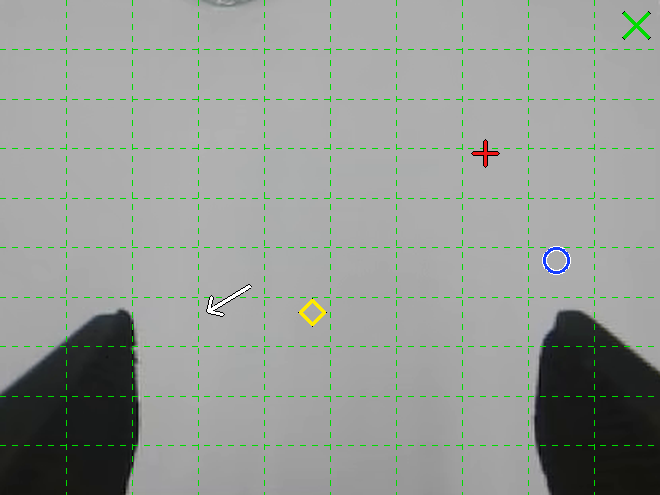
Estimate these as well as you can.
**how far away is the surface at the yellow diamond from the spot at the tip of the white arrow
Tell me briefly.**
That's roughly 48mm.

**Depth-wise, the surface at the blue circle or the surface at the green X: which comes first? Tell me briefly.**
The surface at the blue circle is the nearer one.

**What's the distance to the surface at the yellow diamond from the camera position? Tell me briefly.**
368mm or so.

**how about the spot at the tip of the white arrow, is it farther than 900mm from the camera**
No.

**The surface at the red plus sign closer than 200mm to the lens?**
No.

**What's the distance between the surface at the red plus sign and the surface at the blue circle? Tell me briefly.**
approx 72mm

